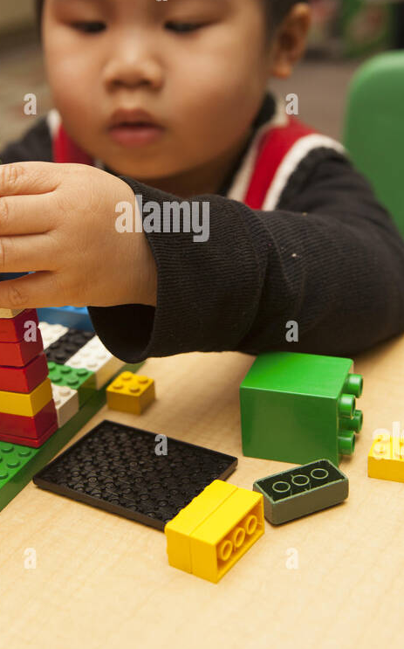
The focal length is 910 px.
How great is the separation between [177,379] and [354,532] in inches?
6.4

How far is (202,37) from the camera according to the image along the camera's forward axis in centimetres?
71

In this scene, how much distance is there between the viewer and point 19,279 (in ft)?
1.38

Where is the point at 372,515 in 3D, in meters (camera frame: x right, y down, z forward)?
(0.08, 0.09, 0.43)

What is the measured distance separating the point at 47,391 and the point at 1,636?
135 millimetres

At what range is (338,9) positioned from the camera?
360 cm

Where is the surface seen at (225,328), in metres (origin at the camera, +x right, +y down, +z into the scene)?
(0.01, 0.00, 0.49)

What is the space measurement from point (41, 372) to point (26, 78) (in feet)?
9.30

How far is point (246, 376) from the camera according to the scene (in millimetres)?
481

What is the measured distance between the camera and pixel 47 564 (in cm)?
40

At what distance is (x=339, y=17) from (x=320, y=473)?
347 cm

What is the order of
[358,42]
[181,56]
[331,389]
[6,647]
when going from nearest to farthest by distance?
1. [6,647]
2. [331,389]
3. [181,56]
4. [358,42]

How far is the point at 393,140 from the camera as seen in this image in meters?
0.93

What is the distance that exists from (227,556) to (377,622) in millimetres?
67

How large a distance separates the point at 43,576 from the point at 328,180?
0.43 metres

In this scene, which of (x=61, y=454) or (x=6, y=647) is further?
(x=61, y=454)

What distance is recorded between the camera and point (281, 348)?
538 millimetres

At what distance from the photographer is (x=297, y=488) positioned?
433mm

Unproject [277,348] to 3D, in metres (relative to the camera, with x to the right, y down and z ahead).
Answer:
(0.04, 0.01, 0.54)

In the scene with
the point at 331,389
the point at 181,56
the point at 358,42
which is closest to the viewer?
the point at 331,389

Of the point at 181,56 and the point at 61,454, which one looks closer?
the point at 61,454

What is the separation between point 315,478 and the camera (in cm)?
44

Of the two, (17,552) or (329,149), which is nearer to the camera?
(17,552)
